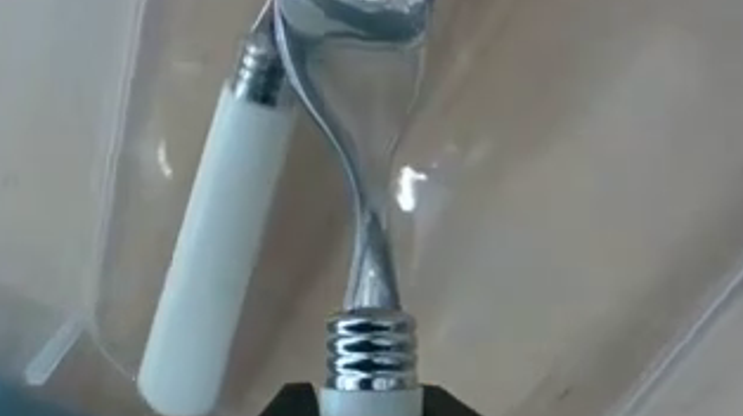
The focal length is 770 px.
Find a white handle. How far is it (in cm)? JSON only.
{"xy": [183, 362], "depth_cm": 16.5}
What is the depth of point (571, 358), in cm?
16.1
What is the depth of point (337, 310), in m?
0.166
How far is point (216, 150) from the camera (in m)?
0.132
